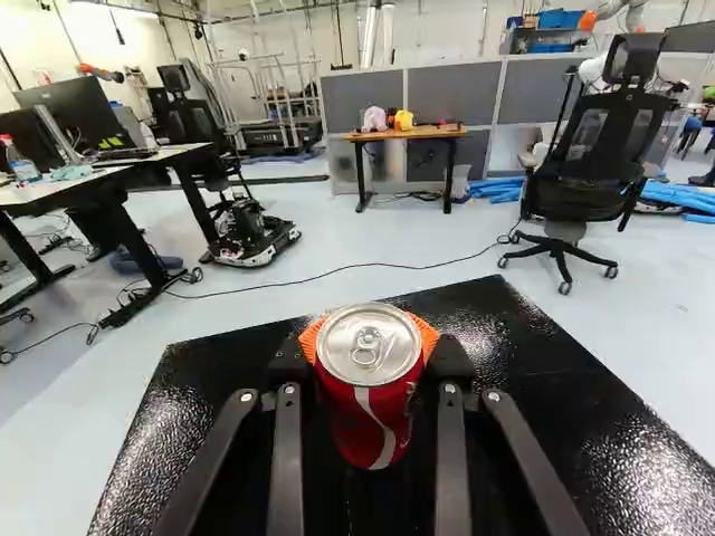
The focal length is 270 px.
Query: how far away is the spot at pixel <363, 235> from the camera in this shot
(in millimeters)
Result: approximately 2320 mm
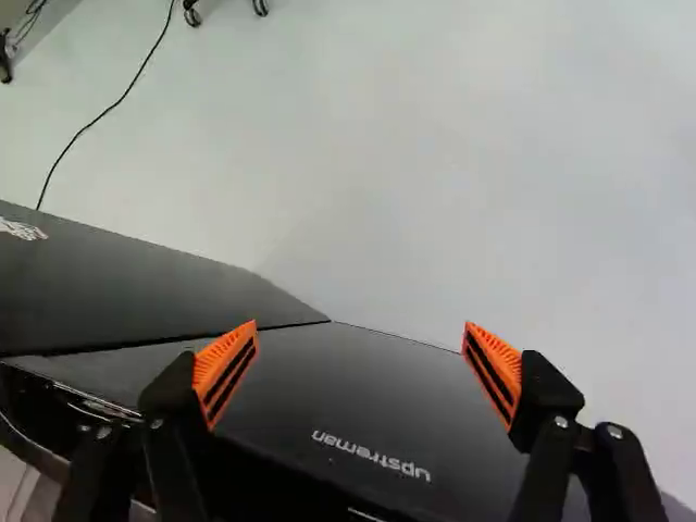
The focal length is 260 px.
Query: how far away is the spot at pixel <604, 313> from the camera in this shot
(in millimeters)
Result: approximately 768 mm
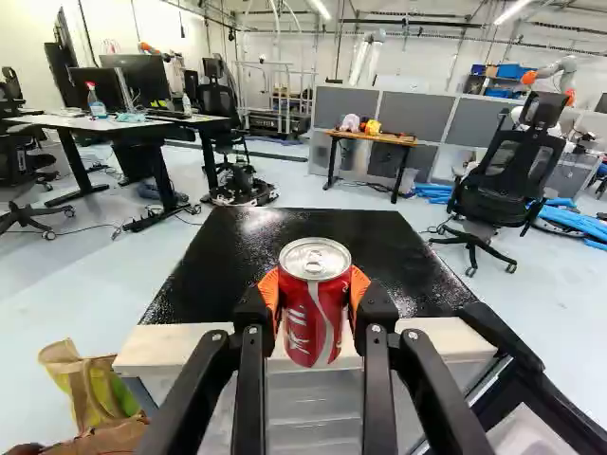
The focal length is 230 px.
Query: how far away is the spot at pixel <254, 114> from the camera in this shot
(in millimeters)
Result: approximately 5244 mm
